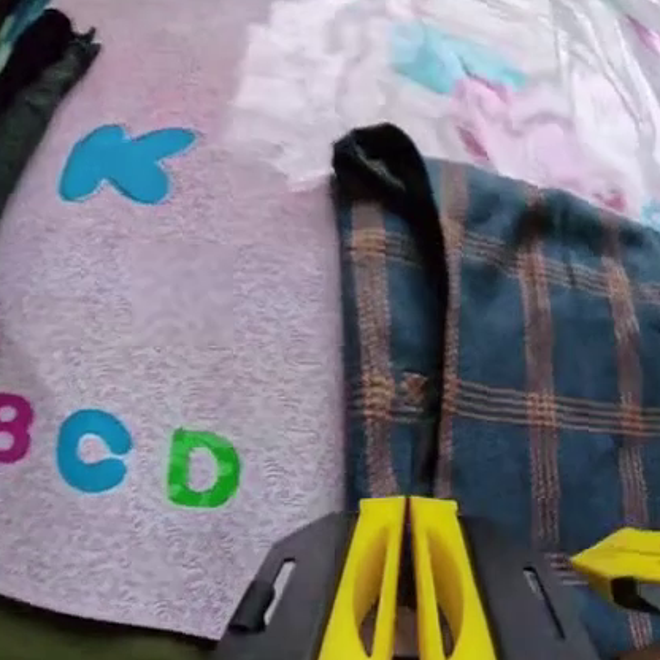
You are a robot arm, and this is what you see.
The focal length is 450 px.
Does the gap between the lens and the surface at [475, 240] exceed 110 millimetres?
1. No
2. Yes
2. Yes
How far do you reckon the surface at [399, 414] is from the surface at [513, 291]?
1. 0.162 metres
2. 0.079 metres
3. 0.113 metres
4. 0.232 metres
3. 0.113 metres
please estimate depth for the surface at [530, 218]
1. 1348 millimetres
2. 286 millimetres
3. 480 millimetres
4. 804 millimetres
2. 286 millimetres
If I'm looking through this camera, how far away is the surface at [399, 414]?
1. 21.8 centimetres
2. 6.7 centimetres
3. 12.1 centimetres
1. 21.8 centimetres
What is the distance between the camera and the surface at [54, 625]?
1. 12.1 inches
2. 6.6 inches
2. 6.6 inches
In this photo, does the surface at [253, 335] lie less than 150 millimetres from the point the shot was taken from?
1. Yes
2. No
2. No
